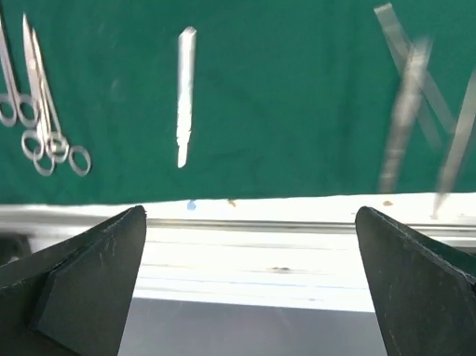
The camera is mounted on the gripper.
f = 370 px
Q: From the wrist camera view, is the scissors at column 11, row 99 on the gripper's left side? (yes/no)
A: yes
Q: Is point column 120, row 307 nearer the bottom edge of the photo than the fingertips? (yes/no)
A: yes
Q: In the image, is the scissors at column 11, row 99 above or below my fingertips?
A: above
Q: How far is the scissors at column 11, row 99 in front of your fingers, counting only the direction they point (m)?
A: 0.205 m
